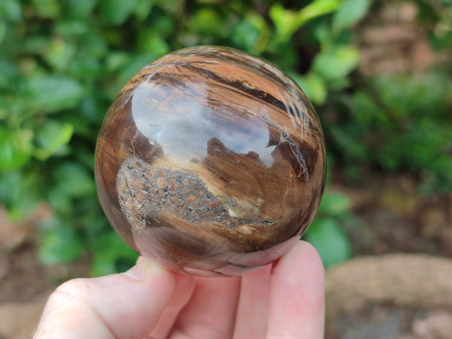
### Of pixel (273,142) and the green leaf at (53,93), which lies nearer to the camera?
pixel (273,142)

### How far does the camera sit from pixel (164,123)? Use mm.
approximately 301 millimeters

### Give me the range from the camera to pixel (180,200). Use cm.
approximately 30.3 centimeters

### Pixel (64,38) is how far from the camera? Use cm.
approximately 45.5 centimeters

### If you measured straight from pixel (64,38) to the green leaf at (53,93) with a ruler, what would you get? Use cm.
approximately 5.2 centimeters

